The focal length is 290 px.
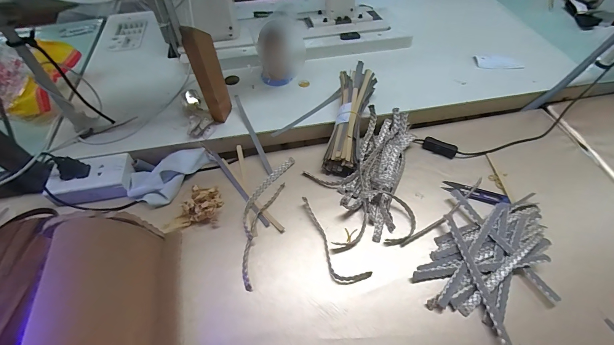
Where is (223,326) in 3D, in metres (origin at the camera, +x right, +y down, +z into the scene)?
(-0.110, 0.204, 0.381)

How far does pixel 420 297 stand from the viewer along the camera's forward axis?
40.1cm

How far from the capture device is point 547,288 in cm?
39.0

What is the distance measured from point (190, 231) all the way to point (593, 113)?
2.661 feet

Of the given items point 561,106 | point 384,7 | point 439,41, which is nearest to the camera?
point 561,106

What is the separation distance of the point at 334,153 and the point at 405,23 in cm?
48.1

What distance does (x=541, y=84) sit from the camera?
60.2cm

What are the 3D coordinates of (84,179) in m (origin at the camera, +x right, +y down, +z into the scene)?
(-0.373, 0.012, 0.485)

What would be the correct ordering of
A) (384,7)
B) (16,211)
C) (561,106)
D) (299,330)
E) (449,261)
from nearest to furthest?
(299,330) → (449,261) → (16,211) → (561,106) → (384,7)

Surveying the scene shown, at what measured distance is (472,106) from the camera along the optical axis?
0.599m

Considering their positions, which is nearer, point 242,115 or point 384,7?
point 242,115

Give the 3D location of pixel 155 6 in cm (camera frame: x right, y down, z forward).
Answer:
(-32.6, -35.8, 62.2)

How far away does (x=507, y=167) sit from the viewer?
1.705ft

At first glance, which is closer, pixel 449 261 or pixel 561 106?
pixel 449 261

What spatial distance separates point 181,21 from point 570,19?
988 millimetres

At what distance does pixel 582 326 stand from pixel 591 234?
0.473 feet

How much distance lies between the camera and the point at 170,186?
504mm

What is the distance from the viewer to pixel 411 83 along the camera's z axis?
2.052 ft

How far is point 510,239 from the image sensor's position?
0.434 meters

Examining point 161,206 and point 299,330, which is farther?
point 161,206

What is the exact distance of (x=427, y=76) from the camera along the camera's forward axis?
0.636m

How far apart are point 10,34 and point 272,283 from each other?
1.650 feet

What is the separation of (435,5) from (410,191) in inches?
24.11
